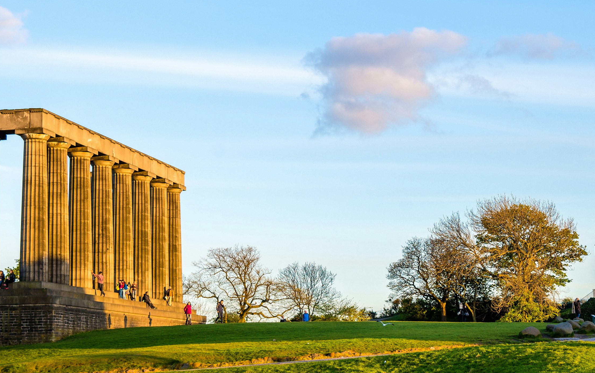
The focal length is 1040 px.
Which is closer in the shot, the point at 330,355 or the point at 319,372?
the point at 319,372

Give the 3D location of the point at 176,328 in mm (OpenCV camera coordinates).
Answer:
(-6480, 7640, 56381)

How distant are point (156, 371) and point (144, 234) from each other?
37.4 metres

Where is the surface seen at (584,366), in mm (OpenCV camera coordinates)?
(8758, 5472, 31615)

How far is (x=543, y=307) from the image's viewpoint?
261ft

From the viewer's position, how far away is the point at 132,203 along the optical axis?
244 ft

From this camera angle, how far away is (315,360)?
3929 cm

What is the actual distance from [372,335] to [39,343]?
62.9 feet

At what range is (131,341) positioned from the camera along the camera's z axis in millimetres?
50255

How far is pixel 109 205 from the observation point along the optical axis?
223 feet

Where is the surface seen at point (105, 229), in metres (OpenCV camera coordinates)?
(-12.46, 2.78, 67.86)

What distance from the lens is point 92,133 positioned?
66.2 m

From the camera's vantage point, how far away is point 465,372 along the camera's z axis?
33.1 meters

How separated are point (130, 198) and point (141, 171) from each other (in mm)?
3379

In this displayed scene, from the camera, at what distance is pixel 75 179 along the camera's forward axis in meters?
64.7

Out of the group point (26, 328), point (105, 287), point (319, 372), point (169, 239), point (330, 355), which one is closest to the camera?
point (319, 372)

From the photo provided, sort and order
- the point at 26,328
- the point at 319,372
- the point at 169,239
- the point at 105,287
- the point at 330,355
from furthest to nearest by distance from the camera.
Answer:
the point at 169,239 → the point at 105,287 → the point at 26,328 → the point at 330,355 → the point at 319,372

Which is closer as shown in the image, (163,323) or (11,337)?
(11,337)

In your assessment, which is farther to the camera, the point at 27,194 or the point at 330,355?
the point at 27,194

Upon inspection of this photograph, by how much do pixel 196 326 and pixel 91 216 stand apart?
1290cm

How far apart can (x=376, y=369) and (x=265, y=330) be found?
19.3m

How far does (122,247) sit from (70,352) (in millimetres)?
26002

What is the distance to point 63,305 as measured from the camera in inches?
2256
